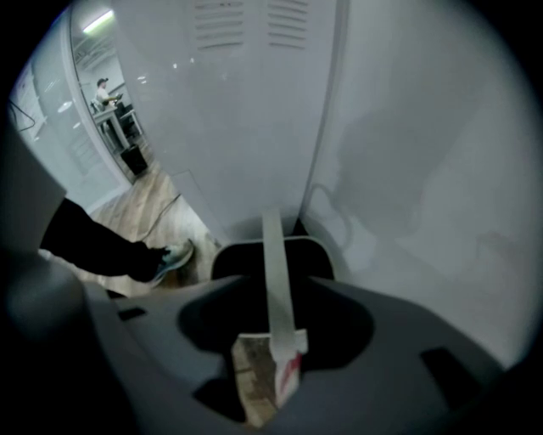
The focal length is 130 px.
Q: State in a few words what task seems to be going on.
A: Possibly handling a pale, strip-like object
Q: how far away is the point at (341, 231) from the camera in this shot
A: 24.5 centimetres
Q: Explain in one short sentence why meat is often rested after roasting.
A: Resting helps the meat hold on to its juices when it is cut.
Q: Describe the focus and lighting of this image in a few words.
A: Blurry, with dim, uneven lighting
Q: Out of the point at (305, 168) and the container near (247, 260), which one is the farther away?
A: the container near (247, 260)
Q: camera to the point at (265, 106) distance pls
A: 14.0 centimetres
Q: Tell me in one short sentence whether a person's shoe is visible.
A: Yes, a shoe is visible on the left side.
